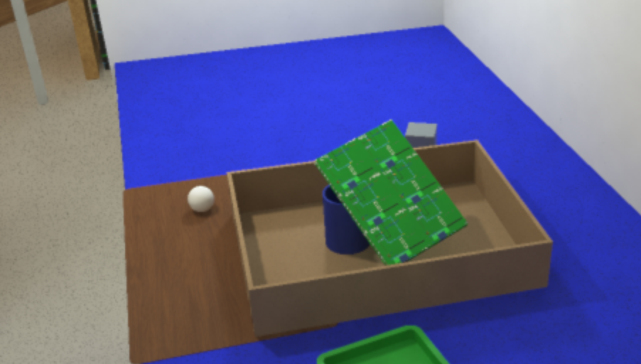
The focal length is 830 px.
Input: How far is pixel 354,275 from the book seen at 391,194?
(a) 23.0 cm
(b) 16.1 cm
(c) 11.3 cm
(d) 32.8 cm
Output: (b)
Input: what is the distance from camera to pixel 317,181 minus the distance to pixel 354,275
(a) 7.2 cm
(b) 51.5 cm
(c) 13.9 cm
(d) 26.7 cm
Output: (d)
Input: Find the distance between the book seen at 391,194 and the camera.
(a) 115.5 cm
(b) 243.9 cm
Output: (a)
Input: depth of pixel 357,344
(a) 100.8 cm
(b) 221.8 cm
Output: (a)
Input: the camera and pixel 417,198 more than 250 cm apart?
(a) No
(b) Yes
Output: (a)
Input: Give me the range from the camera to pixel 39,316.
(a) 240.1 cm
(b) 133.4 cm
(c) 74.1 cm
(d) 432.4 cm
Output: (a)
